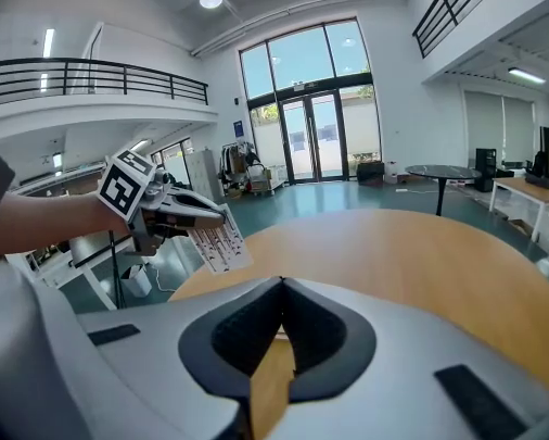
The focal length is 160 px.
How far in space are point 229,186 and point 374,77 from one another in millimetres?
4492

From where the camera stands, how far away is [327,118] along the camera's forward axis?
3.293m

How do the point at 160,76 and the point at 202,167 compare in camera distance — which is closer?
the point at 160,76

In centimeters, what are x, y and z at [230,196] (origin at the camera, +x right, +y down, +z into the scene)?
(-116.5, -61.6, 422.8)

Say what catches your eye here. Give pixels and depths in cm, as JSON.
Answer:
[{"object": "card", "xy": [219, 239], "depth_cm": 28.5}]

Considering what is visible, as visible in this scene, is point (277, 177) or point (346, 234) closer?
point (346, 234)

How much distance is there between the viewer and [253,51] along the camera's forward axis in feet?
9.841

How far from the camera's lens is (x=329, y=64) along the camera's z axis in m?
2.636

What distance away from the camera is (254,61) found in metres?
3.131

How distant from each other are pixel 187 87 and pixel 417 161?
5922 millimetres

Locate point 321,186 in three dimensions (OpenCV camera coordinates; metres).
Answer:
(1.117, -0.787, 3.710)

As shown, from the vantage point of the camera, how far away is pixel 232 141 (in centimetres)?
416.8

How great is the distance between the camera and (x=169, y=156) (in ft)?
17.783

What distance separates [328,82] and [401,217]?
3.990 meters

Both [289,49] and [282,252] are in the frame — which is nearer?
[282,252]

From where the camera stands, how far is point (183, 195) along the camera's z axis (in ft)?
0.865

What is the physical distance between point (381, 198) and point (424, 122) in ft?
6.981

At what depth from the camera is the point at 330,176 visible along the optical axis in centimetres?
388.0
